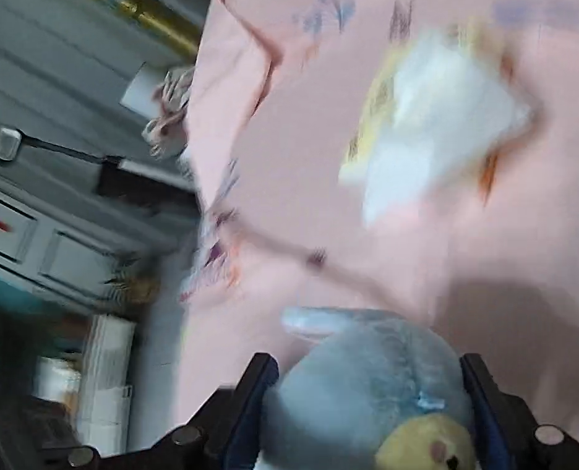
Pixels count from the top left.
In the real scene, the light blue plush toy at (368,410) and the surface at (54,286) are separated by 2.471m, point to point.
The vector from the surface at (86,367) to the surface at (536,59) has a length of 2.219m.
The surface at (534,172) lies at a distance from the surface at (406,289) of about 0.097m.
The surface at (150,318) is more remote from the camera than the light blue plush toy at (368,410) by 2.052m.
